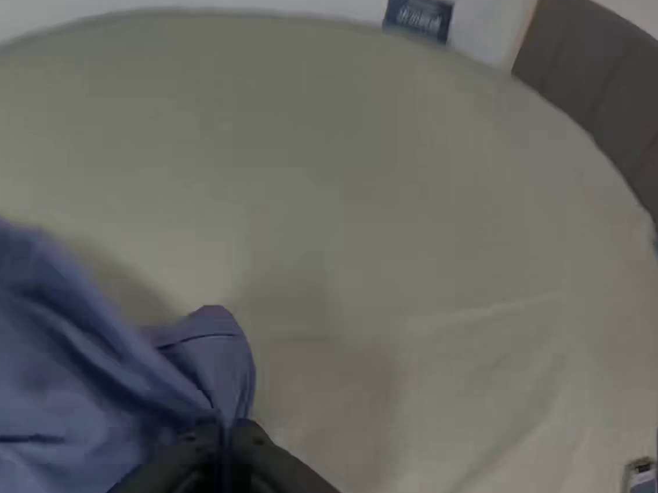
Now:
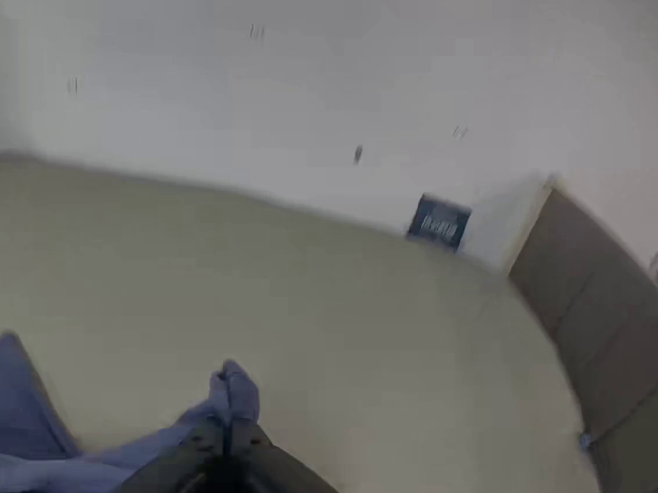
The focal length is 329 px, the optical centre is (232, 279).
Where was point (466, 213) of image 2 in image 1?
[448, 4]
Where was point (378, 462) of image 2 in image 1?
[444, 265]
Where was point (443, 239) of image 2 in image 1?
[427, 32]
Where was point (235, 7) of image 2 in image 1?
out of view
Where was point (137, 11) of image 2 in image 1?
out of view
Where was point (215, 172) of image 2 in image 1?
[130, 0]
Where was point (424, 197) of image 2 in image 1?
out of view
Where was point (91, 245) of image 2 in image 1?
out of view
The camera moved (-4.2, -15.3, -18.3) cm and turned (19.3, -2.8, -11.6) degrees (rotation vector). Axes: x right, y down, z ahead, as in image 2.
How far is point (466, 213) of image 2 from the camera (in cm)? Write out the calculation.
Match in image 1: (448, 4)
Lens distortion: too large to triangulate
Depth ≈ 82.5 cm
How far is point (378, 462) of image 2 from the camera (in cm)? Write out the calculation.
Match in image 1: (444, 265)
Lens distortion: too large to triangulate
Depth ≈ 36.0 cm
